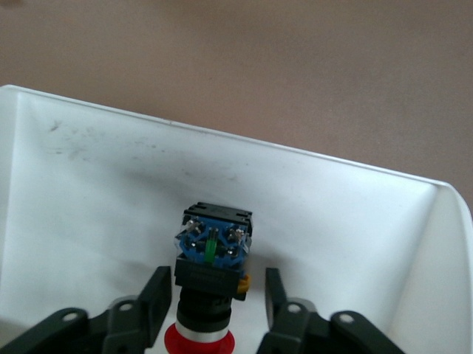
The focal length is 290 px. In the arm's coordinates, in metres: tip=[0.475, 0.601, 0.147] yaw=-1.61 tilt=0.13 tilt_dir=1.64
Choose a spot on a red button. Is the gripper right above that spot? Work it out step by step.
Red button: at (211, 276)
Where the gripper would land: (219, 282)
Offset right in the image ≈ 0.001 m
Offset up in the image ≈ 0.015 m
Image right, in the arm's axes = (cos(yaw), sin(yaw)) = (cos(-1.61), sin(-1.61)) = (-0.039, -0.999)
Image up, in the arm's axes = (-sin(yaw), cos(yaw)) = (0.999, -0.039)
Move = offset right * image right + offset up * image up = 0.001 * (-0.039, -0.999) + 0.015 * (0.999, -0.039) = (0.015, -0.002) m
Target = tip + move = (0.475, 0.601) + (0.015, -0.002) = (0.490, 0.599) m
Length of the move = sqrt(0.015^2 + (-0.002)^2) = 0.015 m
Lined up (within 0.02 m)? 0.015 < 0.02, so yes
